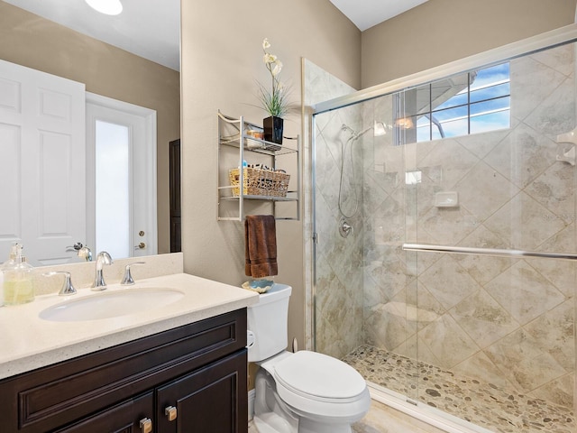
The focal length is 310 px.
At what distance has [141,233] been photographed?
138cm

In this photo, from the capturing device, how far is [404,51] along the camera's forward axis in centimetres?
259

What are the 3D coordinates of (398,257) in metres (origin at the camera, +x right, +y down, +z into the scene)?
(0.78, 0.29, 2.21)

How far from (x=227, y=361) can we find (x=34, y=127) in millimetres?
1053

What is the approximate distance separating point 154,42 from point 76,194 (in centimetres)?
77

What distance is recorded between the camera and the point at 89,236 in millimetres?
1223

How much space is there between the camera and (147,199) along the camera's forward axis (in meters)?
1.41

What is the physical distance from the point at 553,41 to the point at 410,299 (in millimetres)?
1653

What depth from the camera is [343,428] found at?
4.44 ft

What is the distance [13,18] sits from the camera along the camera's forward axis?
1070 millimetres

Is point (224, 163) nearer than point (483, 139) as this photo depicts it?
Yes

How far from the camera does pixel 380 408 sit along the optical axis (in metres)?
1.89

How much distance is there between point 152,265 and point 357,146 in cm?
165

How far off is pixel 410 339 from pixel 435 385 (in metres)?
0.31

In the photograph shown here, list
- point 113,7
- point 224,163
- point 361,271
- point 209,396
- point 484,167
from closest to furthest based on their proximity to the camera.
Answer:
point 209,396
point 113,7
point 224,163
point 484,167
point 361,271

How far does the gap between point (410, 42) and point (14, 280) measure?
292 centimetres

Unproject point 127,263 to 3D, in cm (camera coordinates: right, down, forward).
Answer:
(-68, 20, 132)

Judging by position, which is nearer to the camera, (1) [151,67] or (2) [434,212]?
(1) [151,67]

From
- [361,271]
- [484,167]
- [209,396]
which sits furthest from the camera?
[361,271]

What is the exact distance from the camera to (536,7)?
6.63 ft

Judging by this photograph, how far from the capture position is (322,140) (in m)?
2.29

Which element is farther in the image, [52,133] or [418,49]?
[418,49]

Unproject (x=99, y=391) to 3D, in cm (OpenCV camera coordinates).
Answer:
(-47, 44, 78)
